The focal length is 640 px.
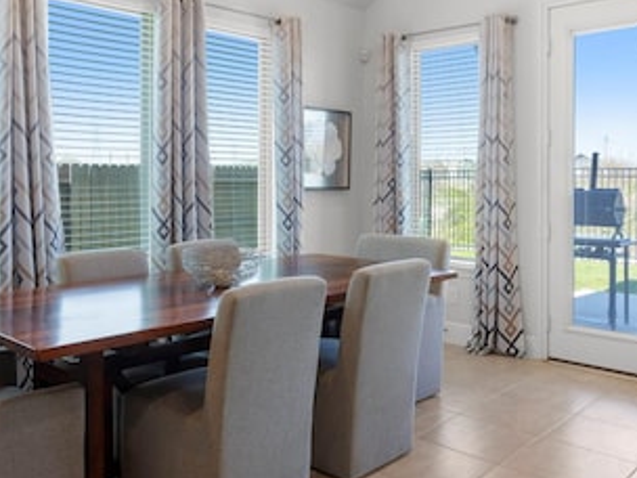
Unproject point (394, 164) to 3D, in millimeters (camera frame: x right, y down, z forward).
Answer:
(592, -593, 5098)

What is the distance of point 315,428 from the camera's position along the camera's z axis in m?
2.82

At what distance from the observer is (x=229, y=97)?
178 inches

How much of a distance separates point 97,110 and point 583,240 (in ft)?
10.7

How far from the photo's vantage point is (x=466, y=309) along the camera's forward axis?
496 cm

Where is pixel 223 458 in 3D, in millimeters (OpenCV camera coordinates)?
(-322, 725, 2163)

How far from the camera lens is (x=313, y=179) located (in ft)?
16.8

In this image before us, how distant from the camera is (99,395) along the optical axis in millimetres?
2213

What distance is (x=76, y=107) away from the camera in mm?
3616

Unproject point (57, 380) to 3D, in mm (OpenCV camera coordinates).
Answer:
(-966, 519, 2349)

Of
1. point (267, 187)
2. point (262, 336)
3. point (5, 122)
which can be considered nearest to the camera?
point (262, 336)

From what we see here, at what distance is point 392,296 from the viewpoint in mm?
2714

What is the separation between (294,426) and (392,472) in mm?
681

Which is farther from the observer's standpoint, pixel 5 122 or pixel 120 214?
pixel 120 214

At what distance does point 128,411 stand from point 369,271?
108 centimetres

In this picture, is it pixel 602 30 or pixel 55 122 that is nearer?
pixel 55 122

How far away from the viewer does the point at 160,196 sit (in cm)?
389

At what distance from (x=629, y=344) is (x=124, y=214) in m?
3.31

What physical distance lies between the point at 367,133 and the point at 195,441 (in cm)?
371

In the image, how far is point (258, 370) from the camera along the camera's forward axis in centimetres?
220

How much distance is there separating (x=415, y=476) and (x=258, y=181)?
8.44ft

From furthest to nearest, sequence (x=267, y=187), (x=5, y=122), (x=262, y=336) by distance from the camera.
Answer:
(x=267, y=187)
(x=5, y=122)
(x=262, y=336)
